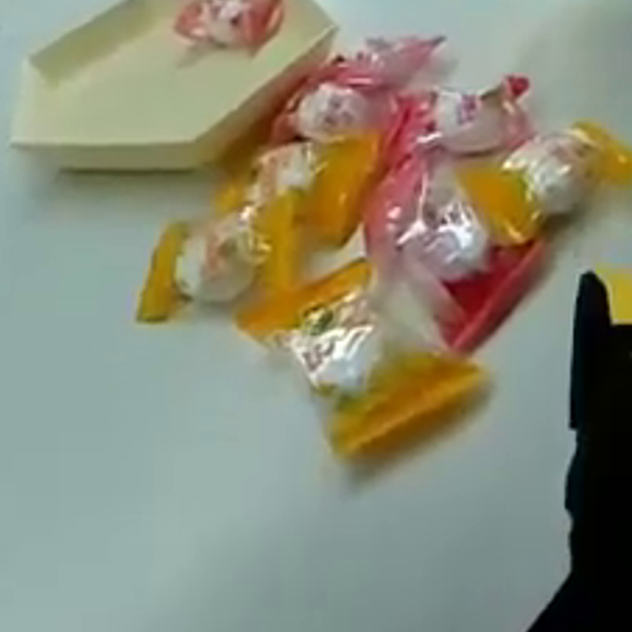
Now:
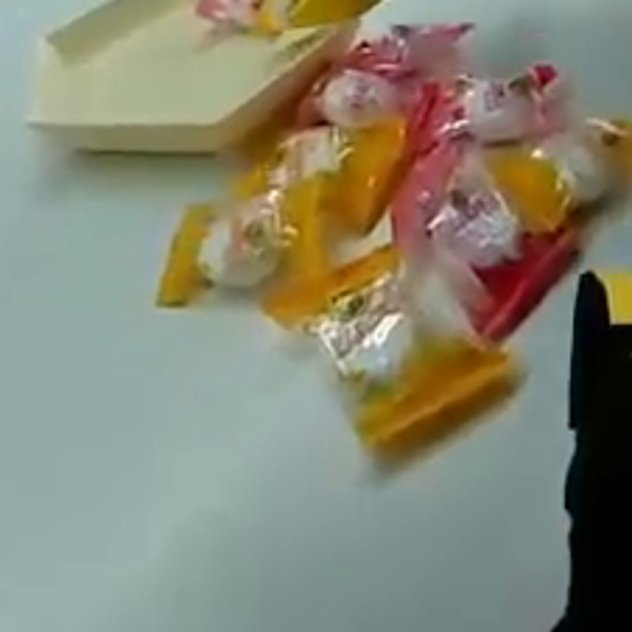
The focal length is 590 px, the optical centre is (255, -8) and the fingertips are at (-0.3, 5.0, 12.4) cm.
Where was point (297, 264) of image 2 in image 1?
[271, 279]
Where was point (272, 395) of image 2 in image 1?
[249, 408]
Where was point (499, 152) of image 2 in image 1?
[471, 164]
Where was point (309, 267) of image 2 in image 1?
[281, 282]
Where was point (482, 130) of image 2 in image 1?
[454, 142]
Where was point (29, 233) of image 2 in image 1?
[15, 251]
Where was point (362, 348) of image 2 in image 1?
[332, 360]
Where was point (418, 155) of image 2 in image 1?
[390, 169]
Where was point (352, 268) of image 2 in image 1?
[324, 282]
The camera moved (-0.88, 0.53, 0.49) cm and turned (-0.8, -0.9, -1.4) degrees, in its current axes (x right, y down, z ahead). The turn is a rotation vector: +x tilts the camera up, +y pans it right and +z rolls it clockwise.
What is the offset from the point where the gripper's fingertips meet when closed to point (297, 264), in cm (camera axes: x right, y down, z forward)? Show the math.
Same point in image 1: (271, 279)
Lens distortion: too large to triangulate
Estimated depth ≈ 19.3 cm
Right of the camera ≈ 1.5 cm
Down from the camera ≈ 9.6 cm
Offset = (right, down, depth) - fingertips = (1.5, 9.6, 19.3) - (-0.3, 5.0, 12.4) = (1.8, 4.6, 6.9) cm
Is that point where the fingertips would close? no
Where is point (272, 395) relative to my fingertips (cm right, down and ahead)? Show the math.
Same point in image 1: (249, 408)
Lens distortion: too large to triangulate
Estimated depth ≈ 16.1 cm
Right of the camera ≈ 0.6 cm
Down from the camera ≈ 13.2 cm
Offset = (right, down, depth) - fingertips = (0.6, 13.2, 16.1) - (-0.3, 5.0, 12.4) = (0.9, 8.2, 3.7) cm
Is that point where the fingertips would close? no
